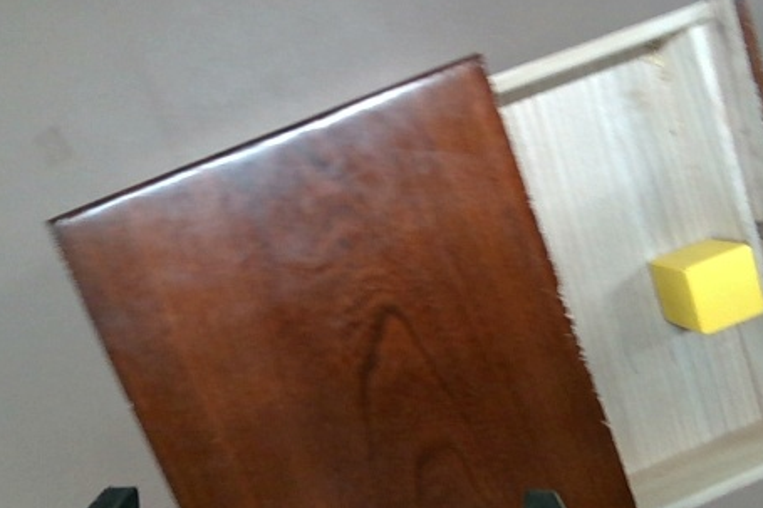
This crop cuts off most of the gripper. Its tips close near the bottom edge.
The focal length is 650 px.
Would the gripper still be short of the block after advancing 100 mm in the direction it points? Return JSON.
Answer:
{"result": true}
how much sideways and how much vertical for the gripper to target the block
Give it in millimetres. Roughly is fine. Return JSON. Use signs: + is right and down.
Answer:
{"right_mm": 236, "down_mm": -20}
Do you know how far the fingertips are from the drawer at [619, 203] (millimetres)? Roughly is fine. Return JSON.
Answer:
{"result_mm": 370}
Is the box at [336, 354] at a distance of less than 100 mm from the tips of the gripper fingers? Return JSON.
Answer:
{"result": false}
